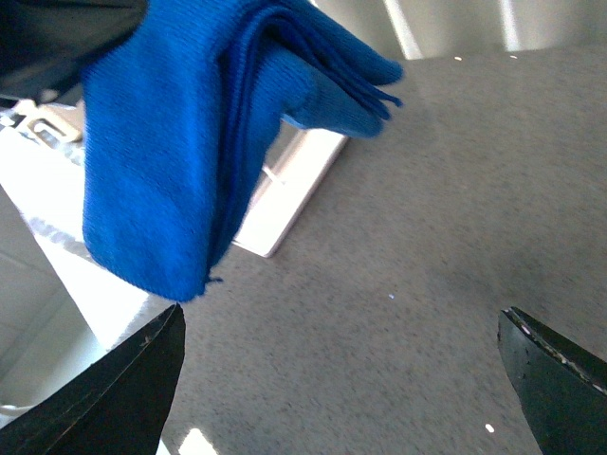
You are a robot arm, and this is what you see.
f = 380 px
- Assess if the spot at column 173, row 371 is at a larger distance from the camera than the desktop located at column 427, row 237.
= no
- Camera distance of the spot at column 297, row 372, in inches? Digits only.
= 16.2
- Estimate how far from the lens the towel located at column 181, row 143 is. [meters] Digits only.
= 0.154
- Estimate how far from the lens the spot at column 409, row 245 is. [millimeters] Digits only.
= 432
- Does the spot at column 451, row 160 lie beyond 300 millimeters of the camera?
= yes
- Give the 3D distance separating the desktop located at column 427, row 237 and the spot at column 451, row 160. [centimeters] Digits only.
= 11.5
